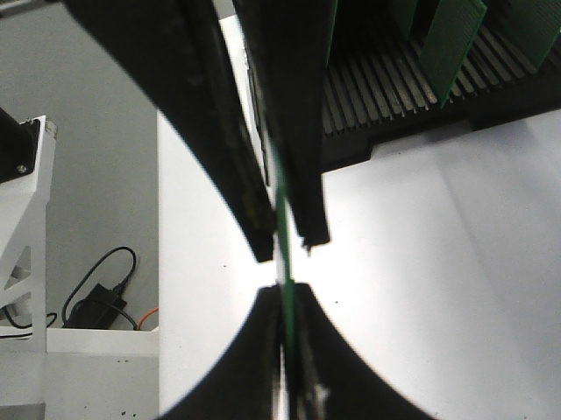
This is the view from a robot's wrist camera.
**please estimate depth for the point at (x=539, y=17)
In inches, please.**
12.8 inches

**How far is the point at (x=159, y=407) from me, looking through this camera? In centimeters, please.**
31.5 centimeters

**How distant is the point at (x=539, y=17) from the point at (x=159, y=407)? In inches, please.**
15.8 inches

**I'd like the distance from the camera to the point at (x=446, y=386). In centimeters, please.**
26.9 centimeters

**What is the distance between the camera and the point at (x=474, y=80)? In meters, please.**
0.342 meters

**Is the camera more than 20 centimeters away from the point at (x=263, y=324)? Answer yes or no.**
No

